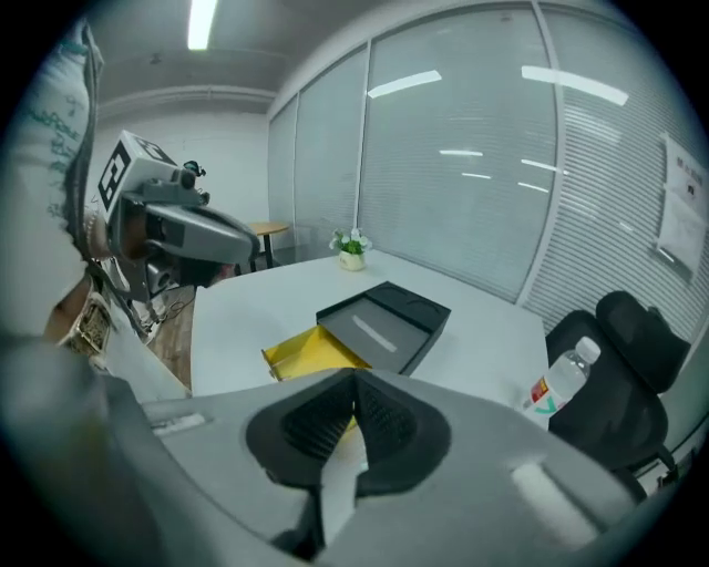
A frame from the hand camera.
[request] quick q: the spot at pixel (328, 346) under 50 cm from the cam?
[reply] yes
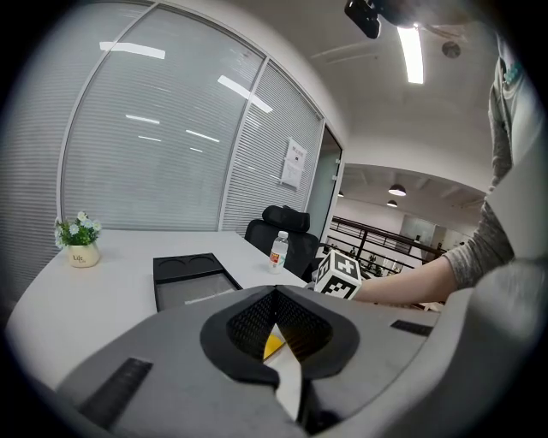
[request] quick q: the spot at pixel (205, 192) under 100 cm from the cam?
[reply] yes
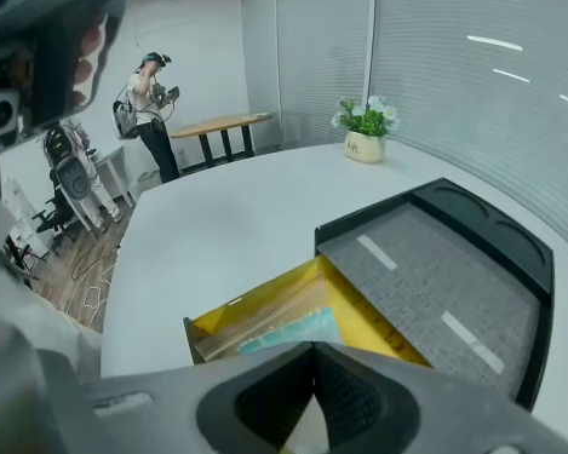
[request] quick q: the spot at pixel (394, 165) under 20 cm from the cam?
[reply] no
